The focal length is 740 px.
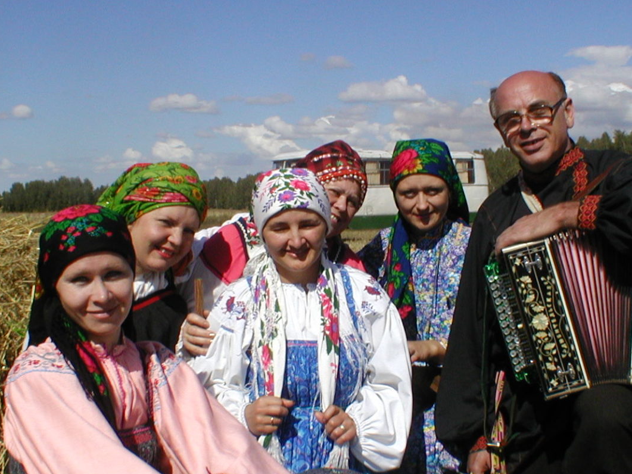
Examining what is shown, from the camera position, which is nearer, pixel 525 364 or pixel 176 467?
pixel 176 467

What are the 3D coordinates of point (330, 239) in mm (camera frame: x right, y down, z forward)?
(80, 16, 4110)

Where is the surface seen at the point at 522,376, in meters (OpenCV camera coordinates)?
(0.94, 0.64, 3.32)

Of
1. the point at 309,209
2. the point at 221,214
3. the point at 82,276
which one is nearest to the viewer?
the point at 82,276

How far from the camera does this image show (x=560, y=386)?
314 centimetres

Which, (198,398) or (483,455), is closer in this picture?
(198,398)

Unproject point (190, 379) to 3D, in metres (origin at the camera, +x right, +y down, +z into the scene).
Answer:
(-0.46, 0.53, 2.71)

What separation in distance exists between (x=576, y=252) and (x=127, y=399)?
6.40ft

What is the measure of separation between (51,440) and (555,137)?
98.8 inches

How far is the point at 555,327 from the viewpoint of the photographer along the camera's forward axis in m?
3.15

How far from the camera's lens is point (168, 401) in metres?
2.64

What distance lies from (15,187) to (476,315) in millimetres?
42279

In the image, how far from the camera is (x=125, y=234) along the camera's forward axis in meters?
2.64

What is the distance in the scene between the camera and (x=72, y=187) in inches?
1824

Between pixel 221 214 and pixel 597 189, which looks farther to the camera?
pixel 221 214

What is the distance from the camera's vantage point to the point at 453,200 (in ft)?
13.7

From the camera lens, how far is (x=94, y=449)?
2.24 meters

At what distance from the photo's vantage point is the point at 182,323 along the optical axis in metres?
3.60

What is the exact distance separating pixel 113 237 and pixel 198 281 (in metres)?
0.91

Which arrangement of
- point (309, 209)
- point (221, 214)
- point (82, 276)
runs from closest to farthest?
point (82, 276), point (309, 209), point (221, 214)

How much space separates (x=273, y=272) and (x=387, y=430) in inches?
33.6

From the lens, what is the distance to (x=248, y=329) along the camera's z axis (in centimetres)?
319

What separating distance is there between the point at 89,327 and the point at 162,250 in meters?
1.01
